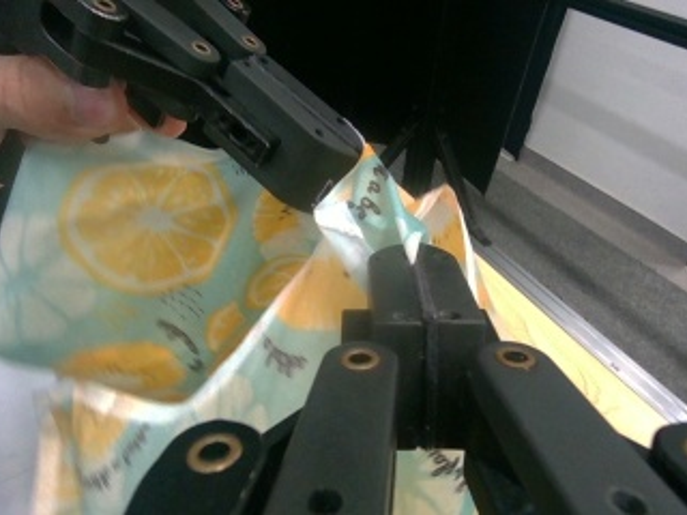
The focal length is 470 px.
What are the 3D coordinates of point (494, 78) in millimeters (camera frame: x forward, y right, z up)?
(1348, 446, 528)

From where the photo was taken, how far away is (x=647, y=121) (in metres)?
1.466

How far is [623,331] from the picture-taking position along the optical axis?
4.314 ft

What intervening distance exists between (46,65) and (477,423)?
13.2 cm

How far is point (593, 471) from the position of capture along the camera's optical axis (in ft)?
0.158

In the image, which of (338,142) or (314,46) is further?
(314,46)

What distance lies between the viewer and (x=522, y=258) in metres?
1.527

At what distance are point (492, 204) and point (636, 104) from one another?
0.564m

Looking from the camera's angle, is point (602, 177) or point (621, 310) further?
point (602, 177)

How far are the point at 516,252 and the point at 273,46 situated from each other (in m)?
0.988

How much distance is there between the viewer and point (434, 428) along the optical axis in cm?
8.0

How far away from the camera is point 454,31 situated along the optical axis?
1.364m

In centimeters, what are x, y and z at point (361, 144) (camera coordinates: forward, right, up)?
(12.8, 0.5, 3.1)

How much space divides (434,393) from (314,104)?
0.276 feet

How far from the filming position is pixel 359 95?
4.738 ft

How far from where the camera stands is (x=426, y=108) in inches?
61.09

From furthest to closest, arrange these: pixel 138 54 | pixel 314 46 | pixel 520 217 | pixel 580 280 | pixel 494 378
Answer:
pixel 520 217 > pixel 580 280 > pixel 314 46 > pixel 138 54 > pixel 494 378
